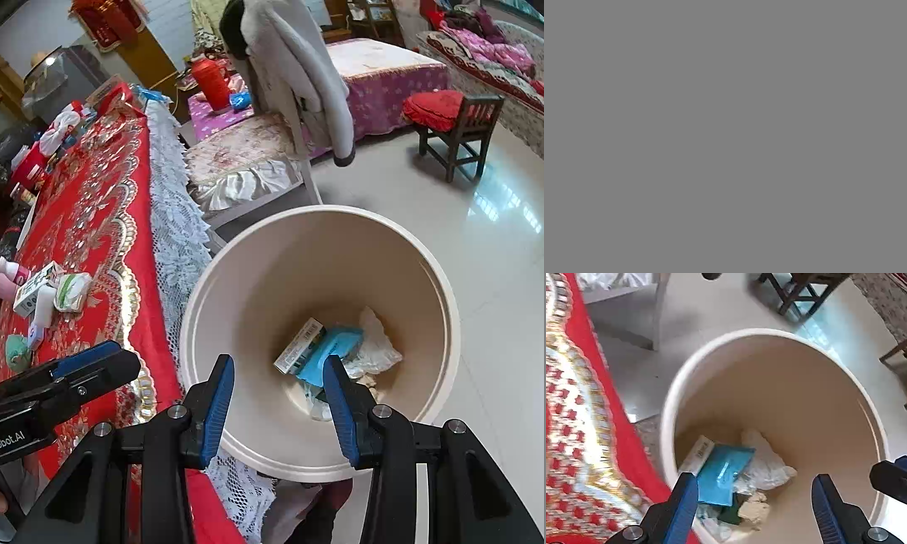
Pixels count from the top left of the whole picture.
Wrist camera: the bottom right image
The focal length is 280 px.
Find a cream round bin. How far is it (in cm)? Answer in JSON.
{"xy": [667, 407], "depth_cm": 22.0}
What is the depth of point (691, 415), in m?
0.369
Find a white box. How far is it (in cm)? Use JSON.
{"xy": [697, 454], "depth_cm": 42.8}
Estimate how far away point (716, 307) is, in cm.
123.9
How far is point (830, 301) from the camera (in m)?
1.701
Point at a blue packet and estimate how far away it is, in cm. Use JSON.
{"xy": [724, 474], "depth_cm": 43.0}
